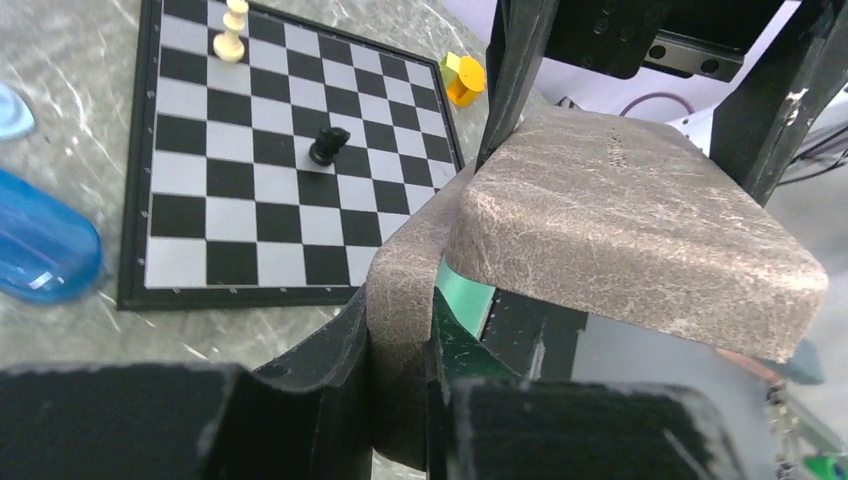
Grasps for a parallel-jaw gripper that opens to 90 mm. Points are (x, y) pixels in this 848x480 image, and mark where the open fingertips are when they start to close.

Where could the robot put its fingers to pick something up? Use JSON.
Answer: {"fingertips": [[304, 143], [345, 155]]}

